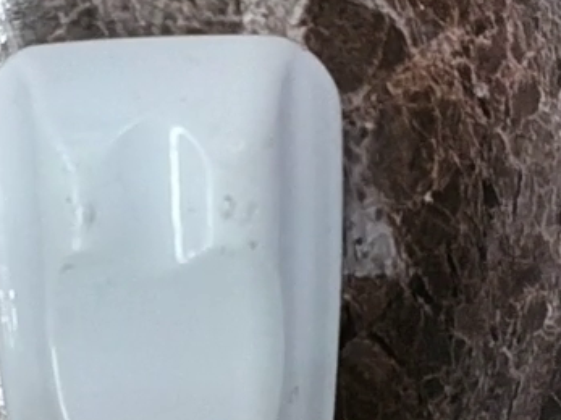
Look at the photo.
> Say the depth of the point at (296, 191). In inches, please.
Approximately 3 inches
> Say the depth of the point at (558, 307). In inches, please.
Approximately 4 inches
> Say the depth of the point at (283, 228). In inches, please.
Approximately 3 inches
> Say the depth of the point at (453, 196). In inches, please.
Approximately 4 inches
> Is the point at (206, 178) more distant from the camera than 5 inches? (Y/N)
N
